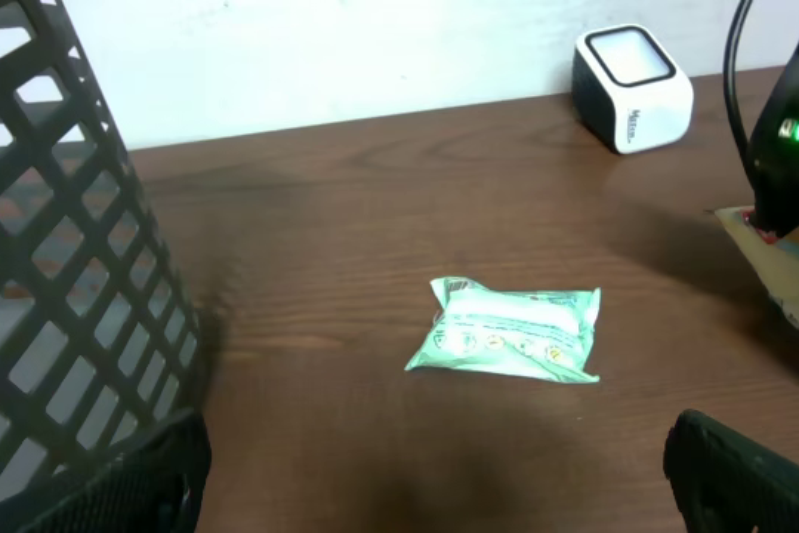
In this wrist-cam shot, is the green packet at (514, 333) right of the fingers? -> Yes.
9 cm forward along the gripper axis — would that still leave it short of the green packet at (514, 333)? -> Yes.
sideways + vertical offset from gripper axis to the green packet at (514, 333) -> Right: 5.3 cm, down: 10.5 cm.
